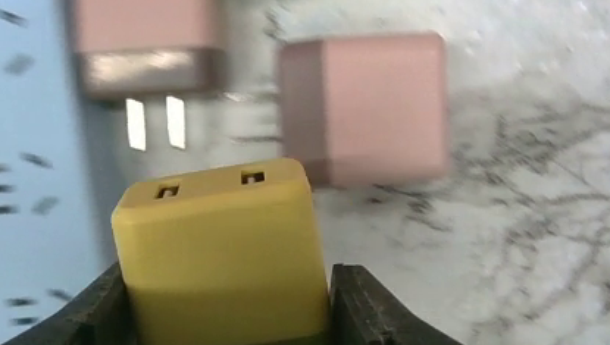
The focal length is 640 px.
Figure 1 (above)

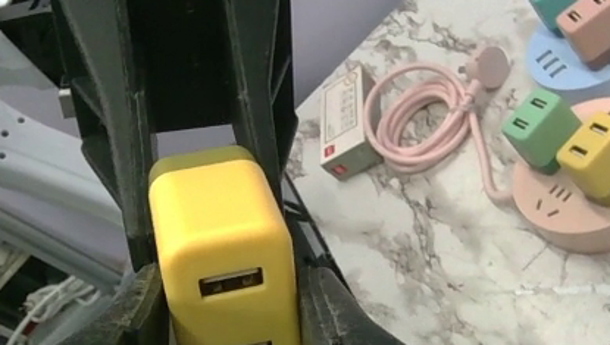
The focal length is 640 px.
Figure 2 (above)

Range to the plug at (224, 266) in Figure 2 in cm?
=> Roughly 11.8cm.
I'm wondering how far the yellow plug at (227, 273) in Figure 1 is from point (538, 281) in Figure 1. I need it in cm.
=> They're about 11.8cm apart.
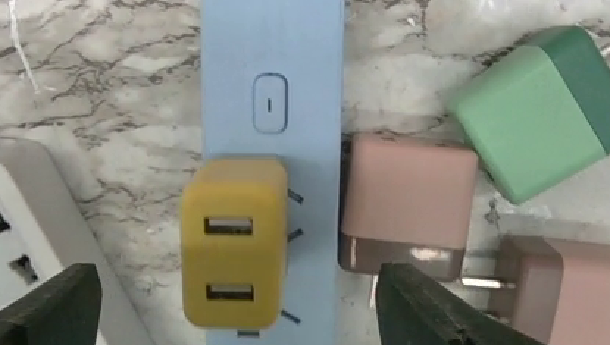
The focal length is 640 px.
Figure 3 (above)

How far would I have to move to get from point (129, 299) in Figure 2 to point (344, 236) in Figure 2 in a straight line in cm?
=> Around 50.4cm, point to point.
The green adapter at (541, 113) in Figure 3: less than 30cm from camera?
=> Yes.
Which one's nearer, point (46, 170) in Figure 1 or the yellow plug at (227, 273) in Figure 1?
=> The yellow plug at (227, 273) in Figure 1, it seems.
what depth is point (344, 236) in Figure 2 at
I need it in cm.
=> Maybe 61.1cm.
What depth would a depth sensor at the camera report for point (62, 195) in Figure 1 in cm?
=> Looks like 18.5cm.
